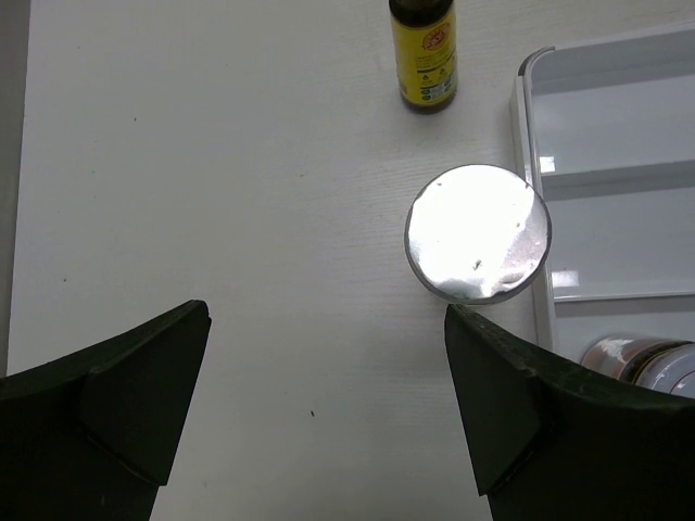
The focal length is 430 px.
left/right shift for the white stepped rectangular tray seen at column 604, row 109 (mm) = 191 right
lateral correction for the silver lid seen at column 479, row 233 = right
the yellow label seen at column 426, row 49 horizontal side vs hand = right
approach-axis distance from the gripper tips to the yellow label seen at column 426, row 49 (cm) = 18
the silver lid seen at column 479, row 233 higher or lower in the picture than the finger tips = higher
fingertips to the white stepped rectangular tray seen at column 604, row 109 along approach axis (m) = 0.19
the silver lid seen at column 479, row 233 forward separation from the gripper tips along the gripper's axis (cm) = 4
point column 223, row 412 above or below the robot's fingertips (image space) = below
